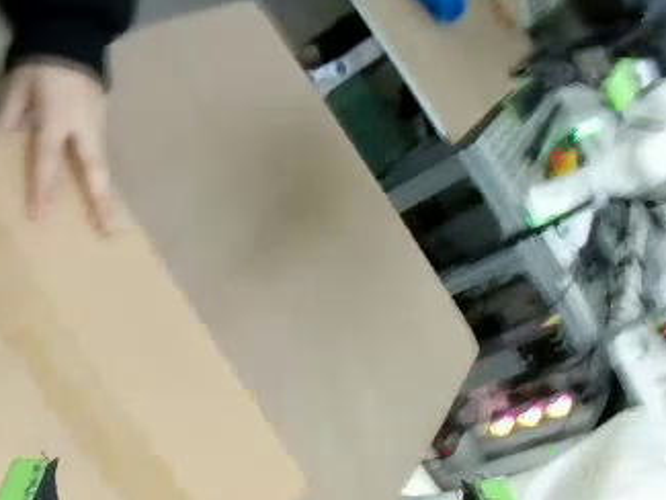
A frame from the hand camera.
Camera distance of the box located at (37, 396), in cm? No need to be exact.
about 43 centimetres

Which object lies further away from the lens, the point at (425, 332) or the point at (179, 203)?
the point at (425, 332)

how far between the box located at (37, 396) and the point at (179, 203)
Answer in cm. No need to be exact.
about 34 centimetres

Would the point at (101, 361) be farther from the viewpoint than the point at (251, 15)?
no

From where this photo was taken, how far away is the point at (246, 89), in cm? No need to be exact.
about 89 centimetres

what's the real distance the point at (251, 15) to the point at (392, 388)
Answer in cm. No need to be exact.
about 52 centimetres

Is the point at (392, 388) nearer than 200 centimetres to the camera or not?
yes

